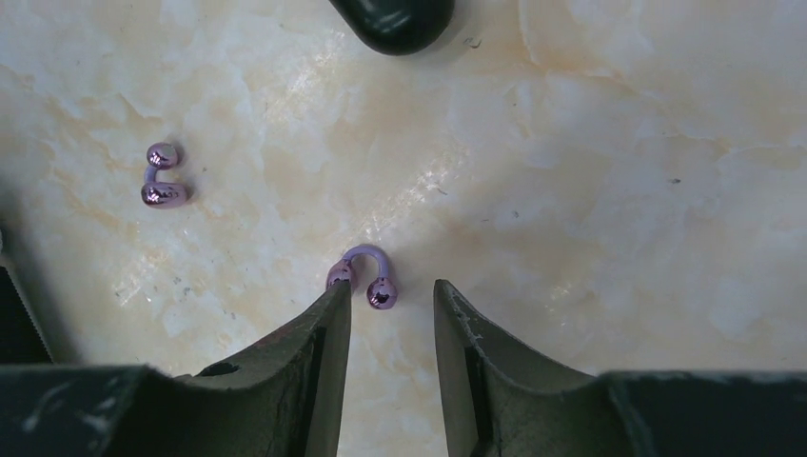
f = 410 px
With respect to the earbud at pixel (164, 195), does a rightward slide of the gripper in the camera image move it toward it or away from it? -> away from it
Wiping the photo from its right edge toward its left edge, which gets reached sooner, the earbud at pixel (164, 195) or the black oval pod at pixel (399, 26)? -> the black oval pod
